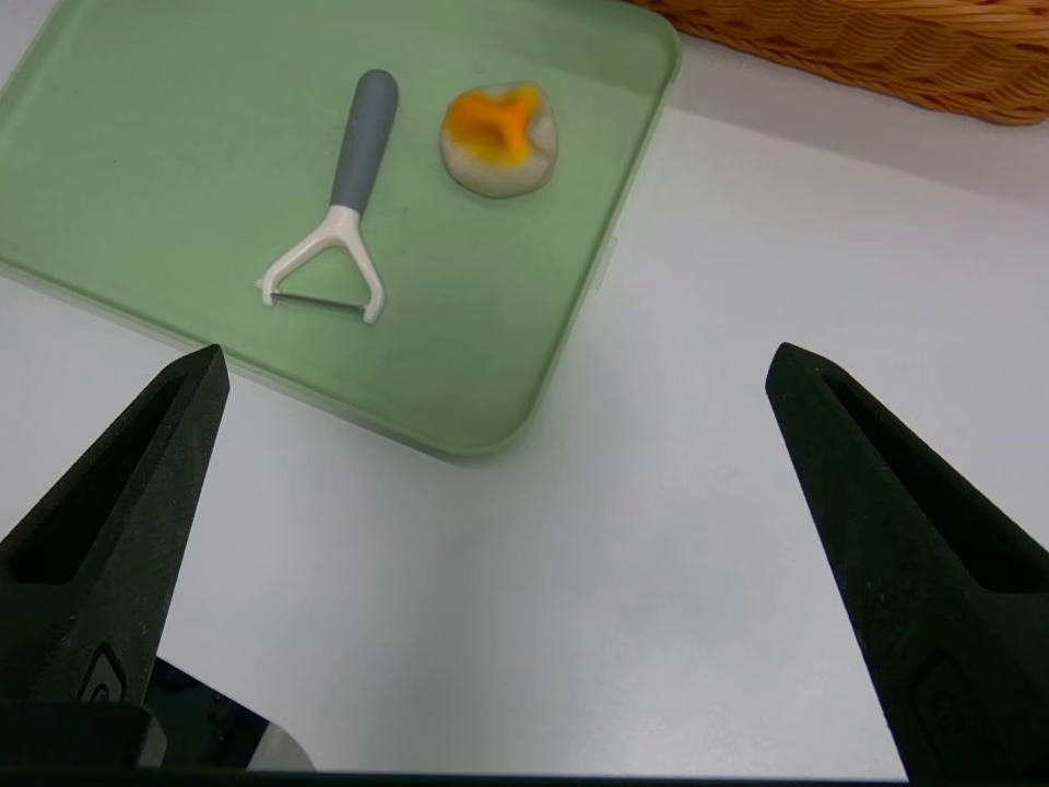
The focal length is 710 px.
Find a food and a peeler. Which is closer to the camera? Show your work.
Food: at (498, 138), depth ≈ 34.2 cm
Peeler: at (377, 89), depth ≈ 38.4 cm
Compare the depths: 34.2 < 38.4
Answer: food
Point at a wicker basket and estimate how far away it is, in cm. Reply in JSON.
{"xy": [1003, 61], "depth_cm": 30.3}
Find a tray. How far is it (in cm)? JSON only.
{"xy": [139, 181], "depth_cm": 41.6}
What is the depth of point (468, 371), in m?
0.355
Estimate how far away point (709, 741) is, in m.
0.295
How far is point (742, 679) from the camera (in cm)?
30.0
